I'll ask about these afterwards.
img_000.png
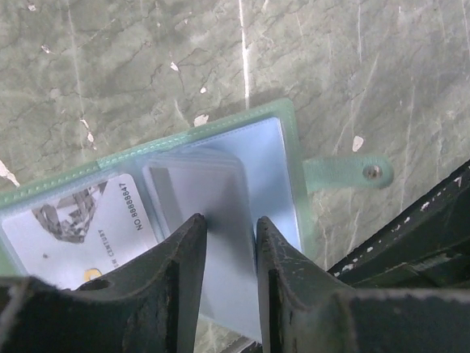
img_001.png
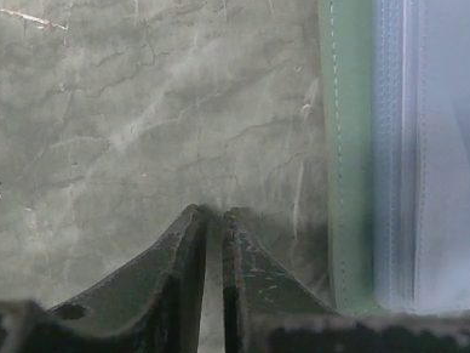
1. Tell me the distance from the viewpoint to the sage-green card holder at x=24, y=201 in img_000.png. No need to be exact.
15 cm
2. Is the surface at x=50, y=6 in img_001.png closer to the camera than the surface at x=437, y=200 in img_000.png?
yes
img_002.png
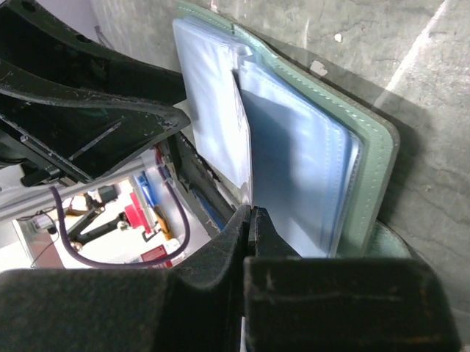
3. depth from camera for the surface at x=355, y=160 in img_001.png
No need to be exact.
14 cm
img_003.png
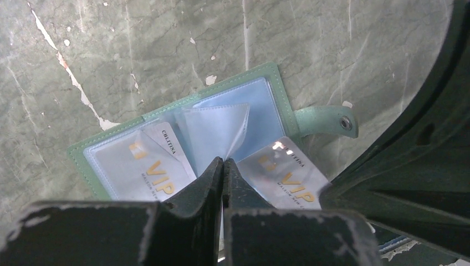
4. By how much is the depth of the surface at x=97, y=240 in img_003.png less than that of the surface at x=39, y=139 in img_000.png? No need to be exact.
12 cm
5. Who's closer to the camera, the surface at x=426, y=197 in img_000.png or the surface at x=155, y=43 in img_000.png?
the surface at x=155, y=43 in img_000.png
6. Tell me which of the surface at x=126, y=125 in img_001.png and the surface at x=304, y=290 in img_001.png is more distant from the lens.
the surface at x=126, y=125 in img_001.png
